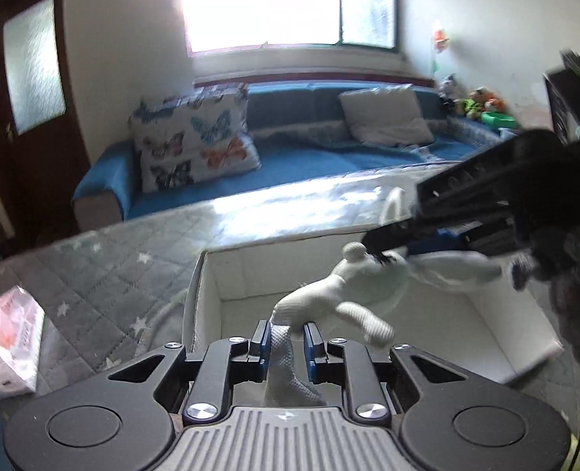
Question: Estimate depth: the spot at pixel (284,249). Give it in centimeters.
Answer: 27.5

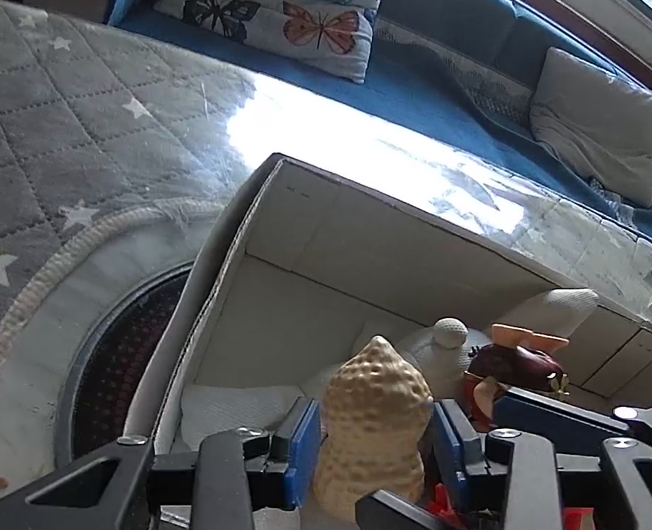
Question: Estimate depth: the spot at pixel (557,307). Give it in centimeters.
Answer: 26.7

